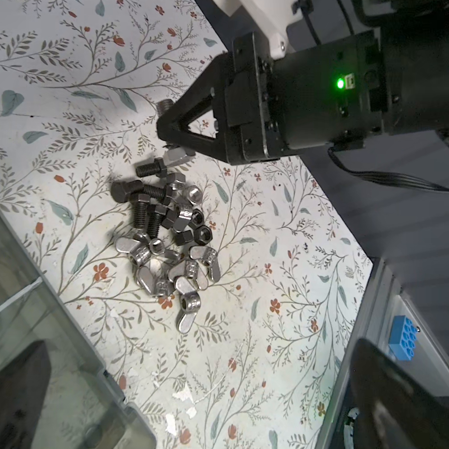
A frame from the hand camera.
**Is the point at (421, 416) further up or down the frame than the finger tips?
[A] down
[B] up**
A

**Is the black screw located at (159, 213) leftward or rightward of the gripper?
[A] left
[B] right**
A

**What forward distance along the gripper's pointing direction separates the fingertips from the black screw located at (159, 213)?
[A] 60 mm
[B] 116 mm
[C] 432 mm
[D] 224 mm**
D

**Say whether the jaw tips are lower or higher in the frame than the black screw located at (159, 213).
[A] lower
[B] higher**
A

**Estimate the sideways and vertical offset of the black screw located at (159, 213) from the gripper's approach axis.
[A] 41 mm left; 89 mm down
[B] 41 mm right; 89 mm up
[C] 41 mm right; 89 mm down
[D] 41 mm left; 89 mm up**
A

